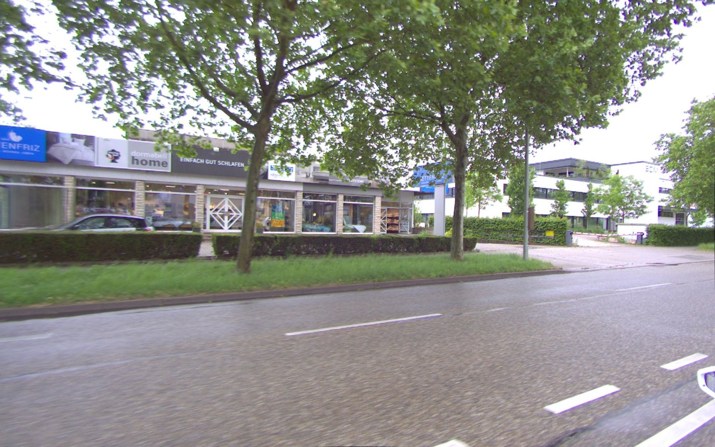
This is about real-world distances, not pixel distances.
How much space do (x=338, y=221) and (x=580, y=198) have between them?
4228cm

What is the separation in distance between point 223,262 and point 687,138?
39366mm

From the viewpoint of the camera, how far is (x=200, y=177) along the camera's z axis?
2105 cm

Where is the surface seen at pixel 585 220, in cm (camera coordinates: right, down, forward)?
(3208, -76, 5211)

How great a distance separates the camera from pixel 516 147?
49.6 feet

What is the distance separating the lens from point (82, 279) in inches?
302

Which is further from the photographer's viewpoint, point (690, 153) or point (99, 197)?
point (690, 153)

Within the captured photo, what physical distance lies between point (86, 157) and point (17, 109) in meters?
7.52

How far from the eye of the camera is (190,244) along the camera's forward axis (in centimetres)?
1325

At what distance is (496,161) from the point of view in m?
14.9

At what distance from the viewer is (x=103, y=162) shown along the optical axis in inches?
734

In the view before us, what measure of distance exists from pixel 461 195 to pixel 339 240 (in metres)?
5.55

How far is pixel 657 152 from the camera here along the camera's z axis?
32.2 meters

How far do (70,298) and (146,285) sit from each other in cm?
128

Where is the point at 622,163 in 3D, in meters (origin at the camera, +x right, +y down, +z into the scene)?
(40.41, -9.30, 56.59)

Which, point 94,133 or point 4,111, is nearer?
point 94,133

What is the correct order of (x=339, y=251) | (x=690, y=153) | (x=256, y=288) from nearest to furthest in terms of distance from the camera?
(x=256, y=288), (x=339, y=251), (x=690, y=153)

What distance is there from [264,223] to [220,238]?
33.8 ft

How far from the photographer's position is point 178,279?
26.9 feet

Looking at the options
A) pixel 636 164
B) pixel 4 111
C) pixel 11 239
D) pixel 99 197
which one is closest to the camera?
pixel 11 239

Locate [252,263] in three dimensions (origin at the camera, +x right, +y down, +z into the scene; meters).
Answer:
(-3.21, 1.07, 10.88)

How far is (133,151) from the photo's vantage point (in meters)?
19.3

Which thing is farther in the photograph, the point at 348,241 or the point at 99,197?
the point at 99,197
